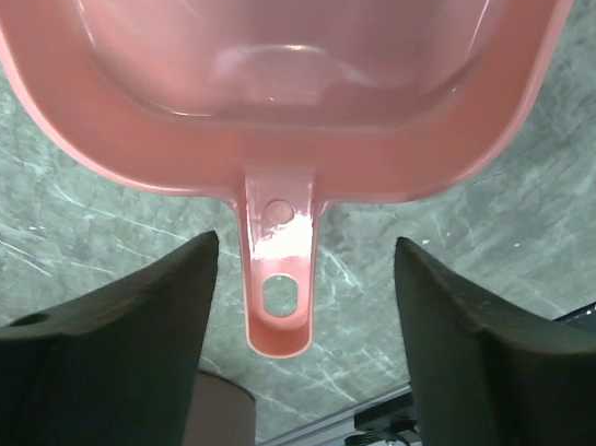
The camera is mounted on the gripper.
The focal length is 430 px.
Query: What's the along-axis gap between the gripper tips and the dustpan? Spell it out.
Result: Four centimetres.
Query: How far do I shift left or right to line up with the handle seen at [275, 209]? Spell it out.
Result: Left one centimetre.
